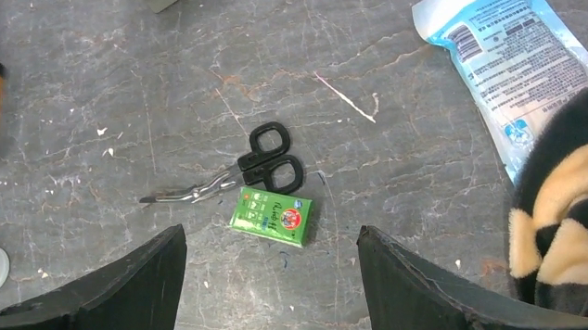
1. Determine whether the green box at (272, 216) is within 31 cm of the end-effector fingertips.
Yep.
